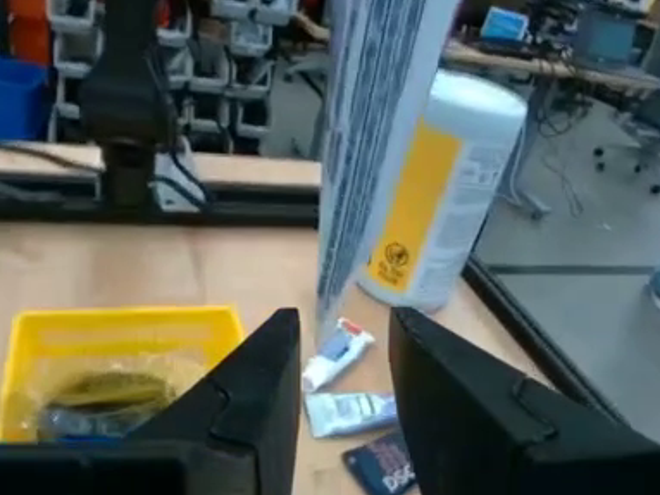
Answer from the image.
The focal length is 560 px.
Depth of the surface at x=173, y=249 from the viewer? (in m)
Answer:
The depth is 0.557 m.
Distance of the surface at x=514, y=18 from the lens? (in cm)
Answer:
It's about 260.8 cm away.
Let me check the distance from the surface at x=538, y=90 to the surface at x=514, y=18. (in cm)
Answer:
Somewhere around 46.6 cm.
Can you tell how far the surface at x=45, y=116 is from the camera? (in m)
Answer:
I'd estimate 2.049 m.
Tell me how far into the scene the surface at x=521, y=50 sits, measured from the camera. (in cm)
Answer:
About 261.2 cm from the camera.
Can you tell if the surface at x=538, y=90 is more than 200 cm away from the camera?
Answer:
Yes
